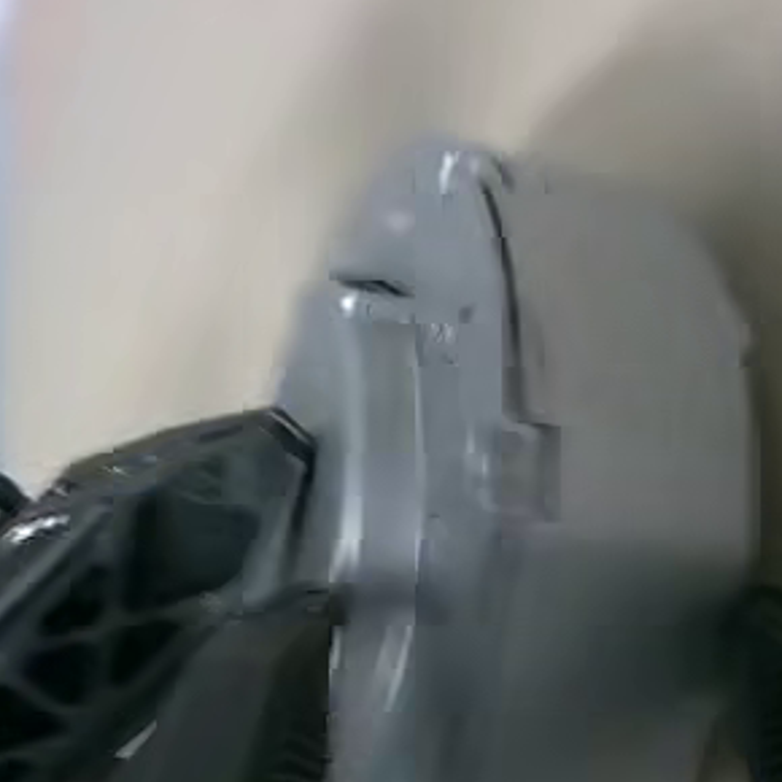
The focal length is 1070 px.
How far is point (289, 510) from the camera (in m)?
0.12
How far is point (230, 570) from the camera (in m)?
0.12
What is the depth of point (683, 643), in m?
0.09
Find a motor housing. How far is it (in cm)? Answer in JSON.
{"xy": [618, 527], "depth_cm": 8.9}
